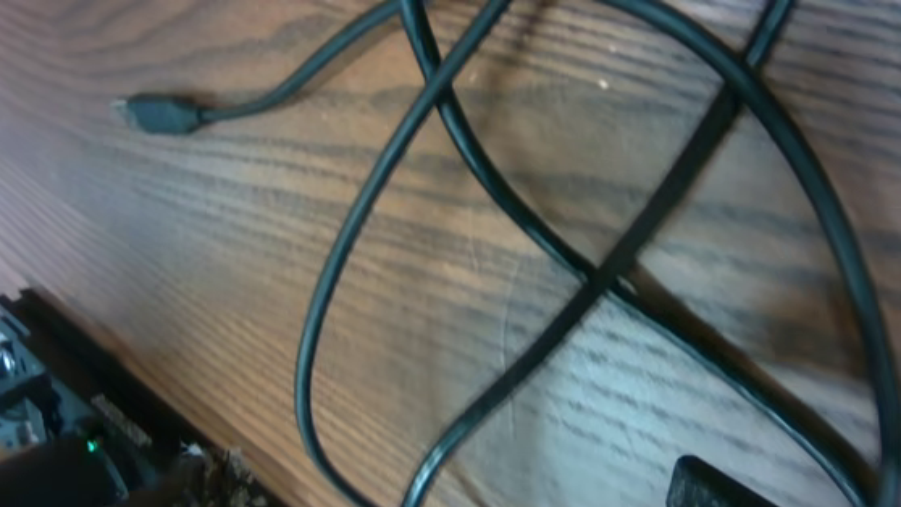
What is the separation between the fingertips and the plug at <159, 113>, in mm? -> 178
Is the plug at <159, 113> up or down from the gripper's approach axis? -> up
